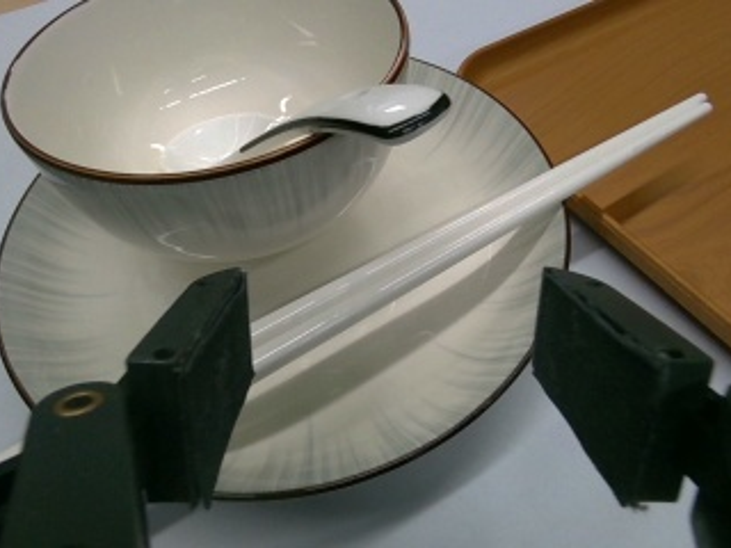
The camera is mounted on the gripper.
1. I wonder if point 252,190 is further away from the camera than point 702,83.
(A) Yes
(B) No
B
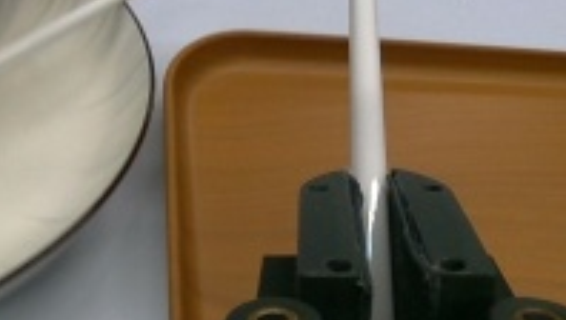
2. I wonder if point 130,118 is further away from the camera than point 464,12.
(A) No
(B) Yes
A
